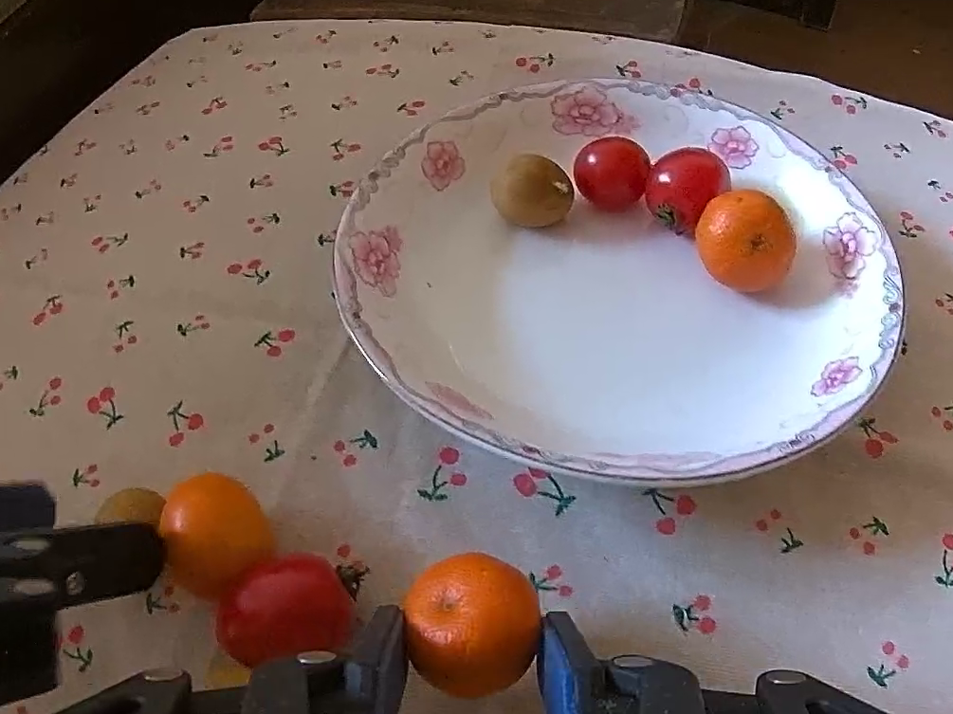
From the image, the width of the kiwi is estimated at 3.0 cm.
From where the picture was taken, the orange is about 20.7 cm away.
